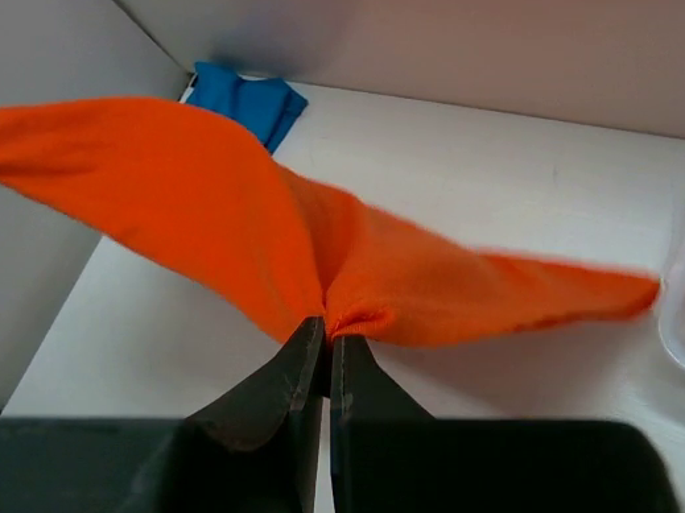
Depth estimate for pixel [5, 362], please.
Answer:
819 mm
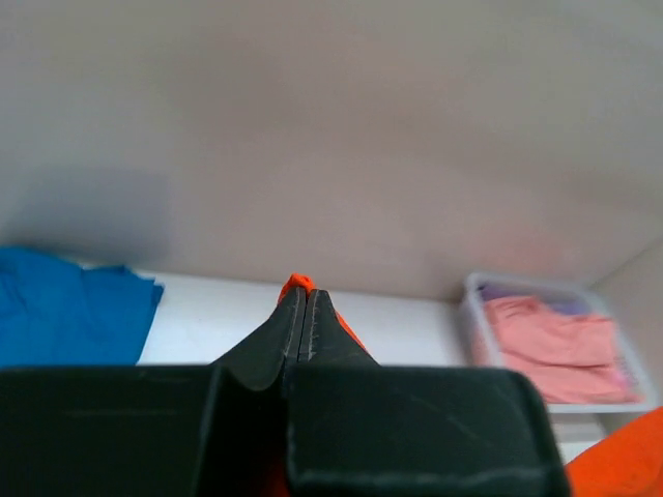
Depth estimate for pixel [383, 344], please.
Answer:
718 mm
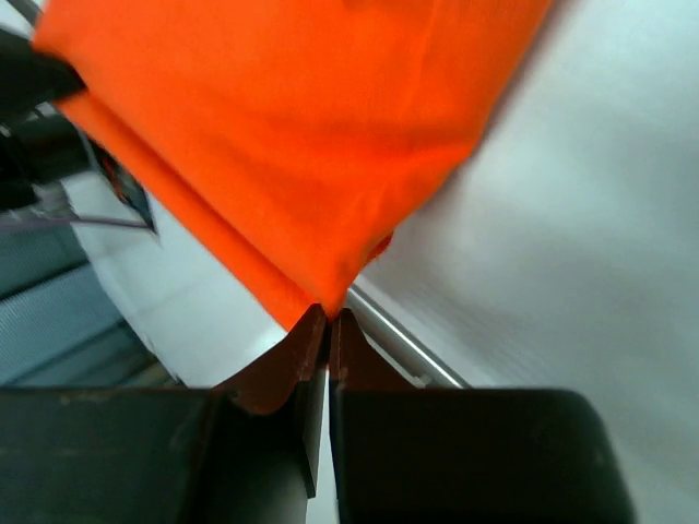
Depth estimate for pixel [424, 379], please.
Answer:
208 mm
